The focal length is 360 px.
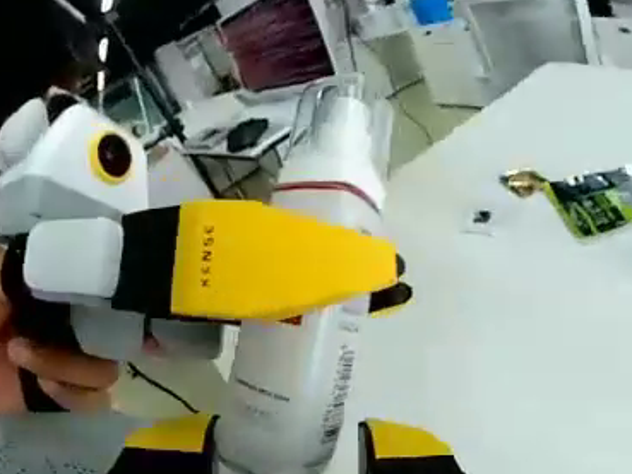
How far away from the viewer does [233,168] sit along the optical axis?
9.922 feet

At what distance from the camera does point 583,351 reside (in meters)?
0.225

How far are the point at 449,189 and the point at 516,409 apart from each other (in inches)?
13.24

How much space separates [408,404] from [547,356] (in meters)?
0.123

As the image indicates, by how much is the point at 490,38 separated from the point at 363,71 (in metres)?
2.702

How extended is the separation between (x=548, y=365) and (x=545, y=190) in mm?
259

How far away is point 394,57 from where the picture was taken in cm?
345.6

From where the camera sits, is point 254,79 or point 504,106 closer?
point 504,106

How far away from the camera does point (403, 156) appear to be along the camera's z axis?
239.3cm

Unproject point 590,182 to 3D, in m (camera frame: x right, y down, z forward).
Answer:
(0.361, -0.076, 0.371)

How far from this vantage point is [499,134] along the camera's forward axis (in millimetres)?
572

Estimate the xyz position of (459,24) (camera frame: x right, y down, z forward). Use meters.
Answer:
(1.039, -1.495, 2.090)

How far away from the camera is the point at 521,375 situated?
0.237 metres

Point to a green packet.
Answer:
(596,202)

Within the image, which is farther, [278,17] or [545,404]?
[278,17]

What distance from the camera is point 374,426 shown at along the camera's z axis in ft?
0.316

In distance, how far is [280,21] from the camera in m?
0.638

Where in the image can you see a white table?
[605, 373]

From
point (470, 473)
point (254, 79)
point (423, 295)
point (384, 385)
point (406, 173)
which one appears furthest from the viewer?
point (254, 79)
